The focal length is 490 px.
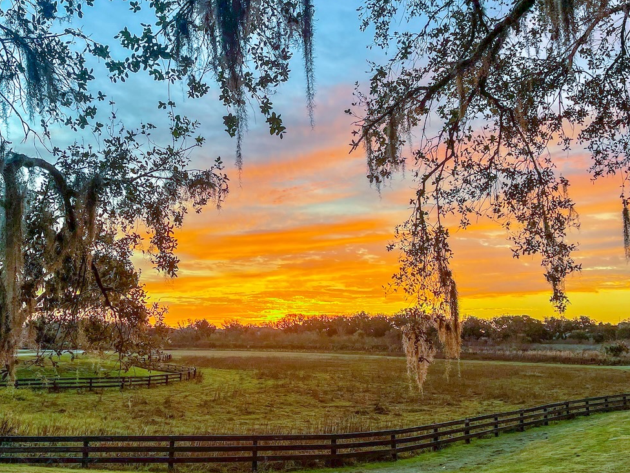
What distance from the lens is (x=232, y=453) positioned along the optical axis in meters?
16.3

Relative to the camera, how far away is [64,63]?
5.78m

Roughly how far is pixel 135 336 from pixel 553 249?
6.58 meters

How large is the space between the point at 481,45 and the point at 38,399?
29920 mm

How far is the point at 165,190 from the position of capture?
7.28 m

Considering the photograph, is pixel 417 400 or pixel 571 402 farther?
pixel 417 400

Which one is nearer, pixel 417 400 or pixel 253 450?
pixel 253 450

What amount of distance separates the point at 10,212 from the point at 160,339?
3315 millimetres

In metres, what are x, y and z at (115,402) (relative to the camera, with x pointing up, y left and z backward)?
(-9.29, 11.21, -27.55)

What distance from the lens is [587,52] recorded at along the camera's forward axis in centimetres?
764

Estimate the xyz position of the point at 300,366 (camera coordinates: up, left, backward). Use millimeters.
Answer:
(-13822, 1538, -52249)

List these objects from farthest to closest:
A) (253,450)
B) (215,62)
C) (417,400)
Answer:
(417,400)
(253,450)
(215,62)

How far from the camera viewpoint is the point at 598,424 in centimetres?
1978

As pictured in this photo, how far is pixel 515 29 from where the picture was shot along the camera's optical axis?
6453 mm

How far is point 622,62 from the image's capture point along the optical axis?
8.26 meters

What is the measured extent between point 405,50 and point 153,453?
48.3 ft

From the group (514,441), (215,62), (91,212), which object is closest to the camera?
(215,62)

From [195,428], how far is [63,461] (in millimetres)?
6638

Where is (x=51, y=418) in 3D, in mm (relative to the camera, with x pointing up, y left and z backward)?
(-8225, 11910, -22263)

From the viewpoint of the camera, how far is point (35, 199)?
657cm

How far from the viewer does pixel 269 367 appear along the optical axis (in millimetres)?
50082

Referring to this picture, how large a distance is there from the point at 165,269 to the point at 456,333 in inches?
182

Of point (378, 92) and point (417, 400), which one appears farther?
point (417, 400)
